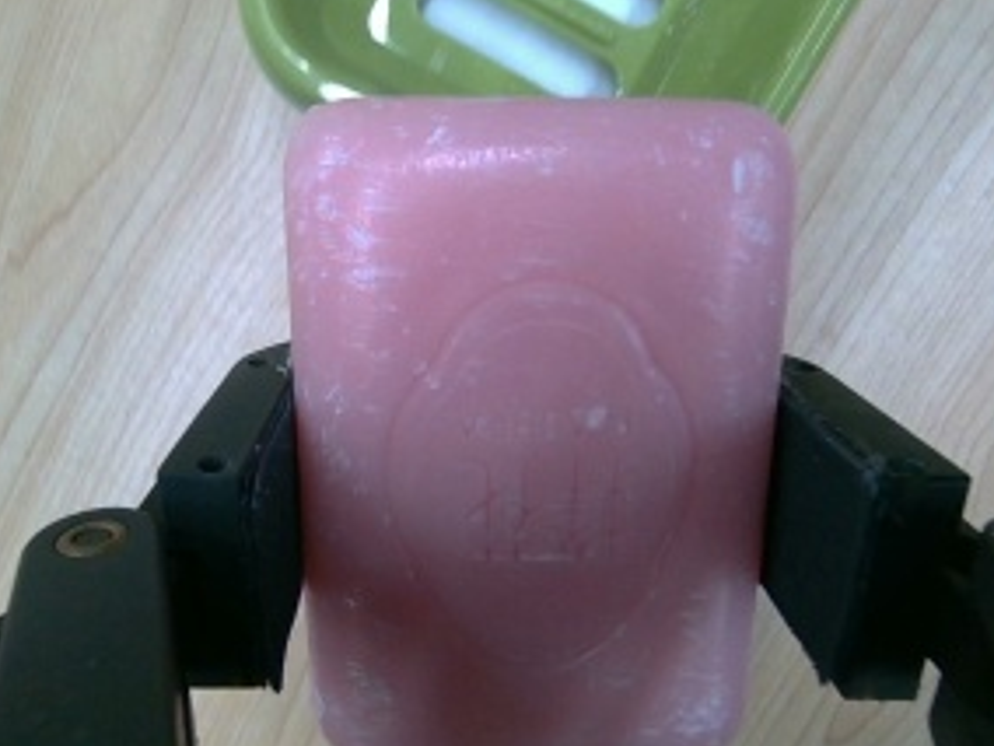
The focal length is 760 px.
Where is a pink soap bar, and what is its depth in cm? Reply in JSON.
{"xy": [540, 239], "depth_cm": 7.4}
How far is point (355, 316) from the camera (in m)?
0.076
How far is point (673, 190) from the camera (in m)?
0.073
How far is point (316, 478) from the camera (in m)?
0.083
